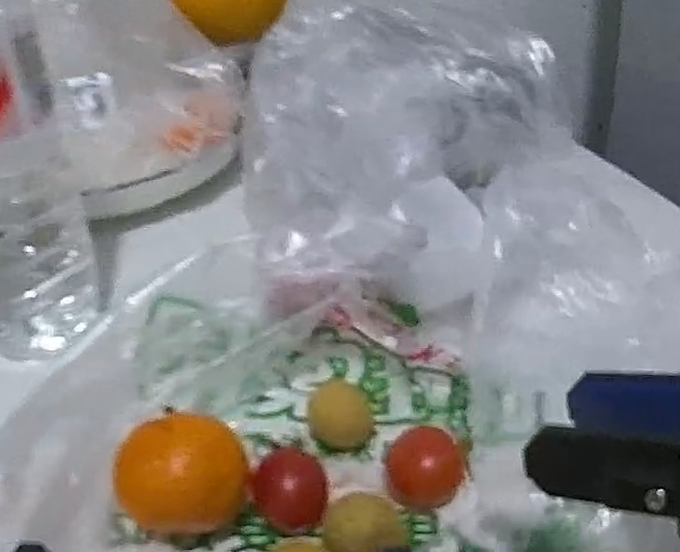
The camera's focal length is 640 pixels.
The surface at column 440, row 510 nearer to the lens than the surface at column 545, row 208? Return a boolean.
true

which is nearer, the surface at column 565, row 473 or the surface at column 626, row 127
the surface at column 565, row 473

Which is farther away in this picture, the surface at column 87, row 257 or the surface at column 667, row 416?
the surface at column 87, row 257

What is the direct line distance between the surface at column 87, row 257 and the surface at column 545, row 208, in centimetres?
about 21.3 cm

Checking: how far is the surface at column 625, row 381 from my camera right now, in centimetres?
about 16.3 cm

